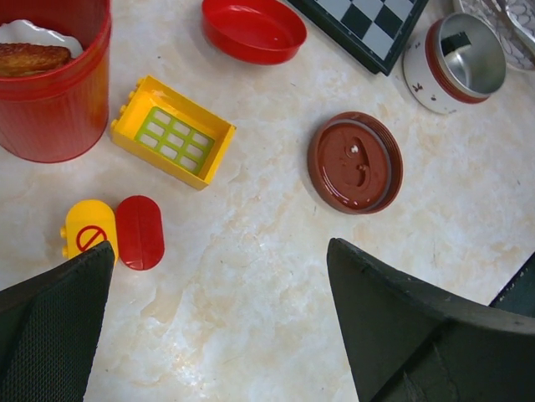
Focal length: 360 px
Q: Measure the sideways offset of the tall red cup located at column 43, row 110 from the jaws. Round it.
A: Probably 4 in left.
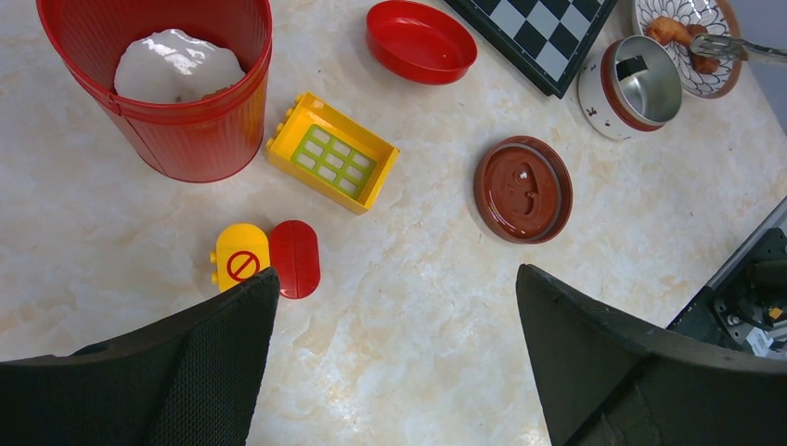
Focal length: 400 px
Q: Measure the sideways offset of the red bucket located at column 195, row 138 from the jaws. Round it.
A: Probably 5 in left.
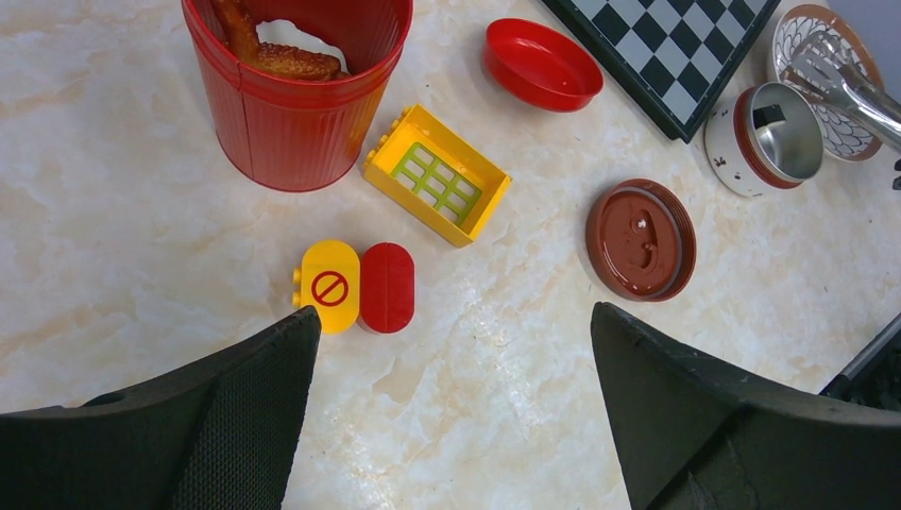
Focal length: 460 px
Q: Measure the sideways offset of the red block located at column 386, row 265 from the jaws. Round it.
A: Probably 2 in left.
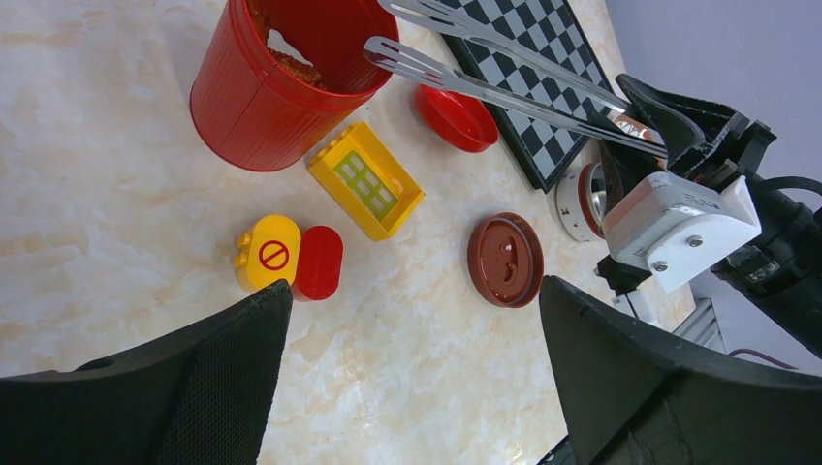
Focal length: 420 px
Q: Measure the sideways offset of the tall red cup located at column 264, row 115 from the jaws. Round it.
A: Probably 4 in left.
